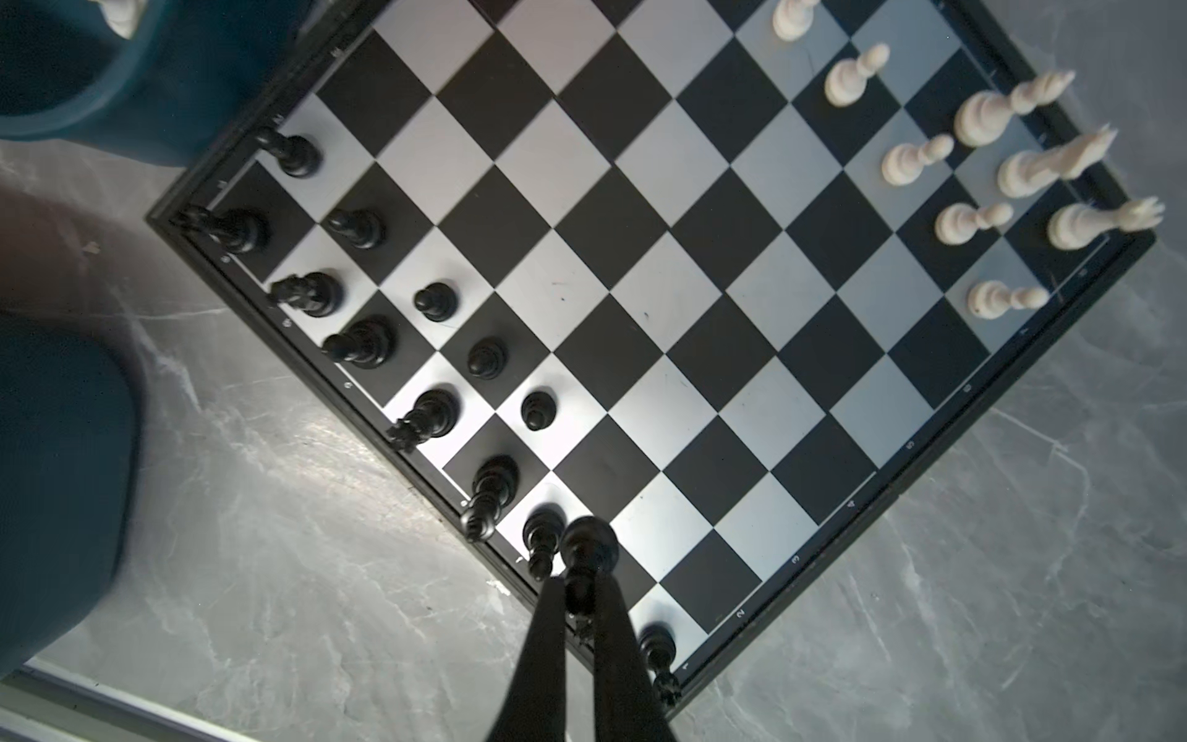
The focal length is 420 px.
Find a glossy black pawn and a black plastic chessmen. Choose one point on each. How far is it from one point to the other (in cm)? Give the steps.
Glossy black pawn: pixel (360, 227), depth ≈ 16.6 cm
Black plastic chessmen: pixel (298, 158), depth ≈ 16.9 cm
Offset in the image plane ≈ 3.8 cm
Depth offset = 16.9 - 16.6 = 0.3 cm
Distance = sqrt(offset in the image plane^2 + depth offset^2) = sqrt(3.8^2 + 0.3^2) = 3.8 cm
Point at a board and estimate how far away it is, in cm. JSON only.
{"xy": [608, 163], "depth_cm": 18.0}
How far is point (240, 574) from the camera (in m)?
0.21
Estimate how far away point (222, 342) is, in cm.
20.2
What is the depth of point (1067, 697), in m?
0.23
